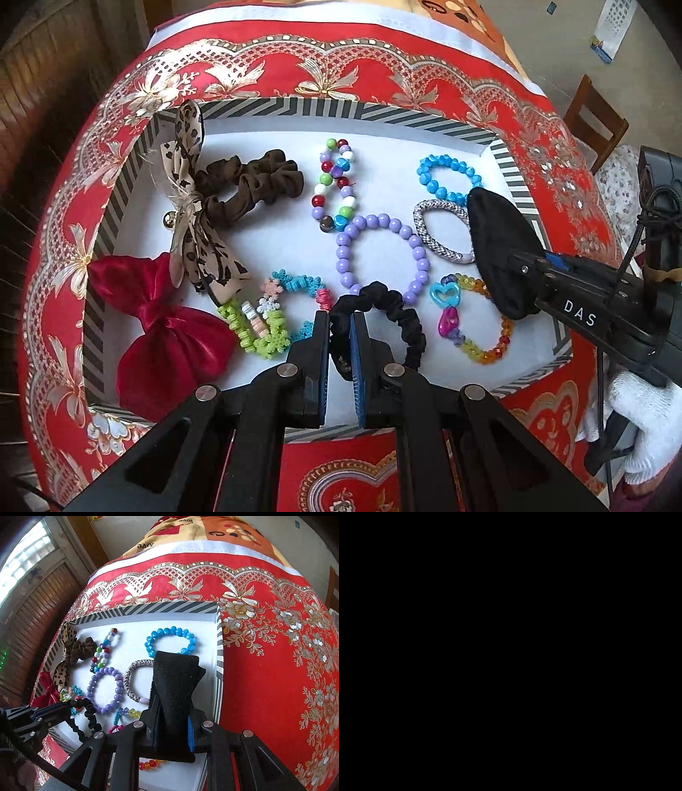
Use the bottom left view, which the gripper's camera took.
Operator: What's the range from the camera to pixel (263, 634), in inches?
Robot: 6.1 inches.
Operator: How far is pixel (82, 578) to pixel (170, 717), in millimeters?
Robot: 761 millimeters.
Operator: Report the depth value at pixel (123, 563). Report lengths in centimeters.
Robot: 31.1 centimeters.
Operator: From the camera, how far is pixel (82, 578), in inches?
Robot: 19.4 inches.
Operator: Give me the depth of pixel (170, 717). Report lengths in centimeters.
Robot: 8.8 centimeters.
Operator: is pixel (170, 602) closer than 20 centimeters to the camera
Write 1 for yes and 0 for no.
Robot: 1
